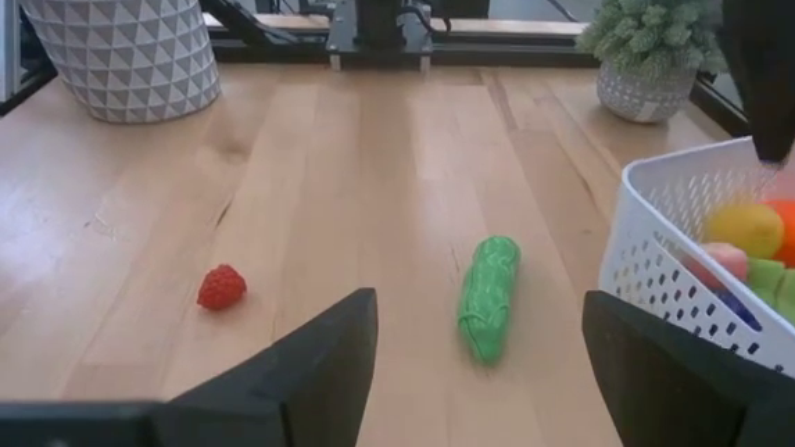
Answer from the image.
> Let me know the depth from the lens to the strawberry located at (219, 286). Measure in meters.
0.260
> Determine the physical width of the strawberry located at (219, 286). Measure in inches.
1.1
